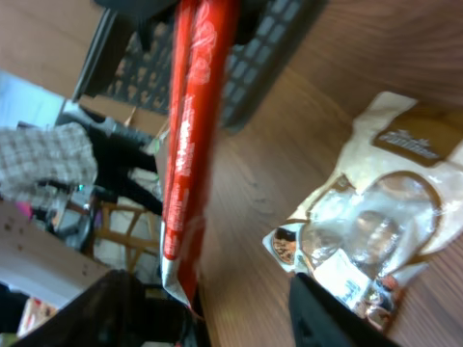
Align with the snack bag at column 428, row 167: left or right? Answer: Right, no doubt.
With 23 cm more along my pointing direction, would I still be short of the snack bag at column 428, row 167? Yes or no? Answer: No
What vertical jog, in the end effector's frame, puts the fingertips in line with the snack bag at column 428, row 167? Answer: The gripper should go 3.1 cm down.
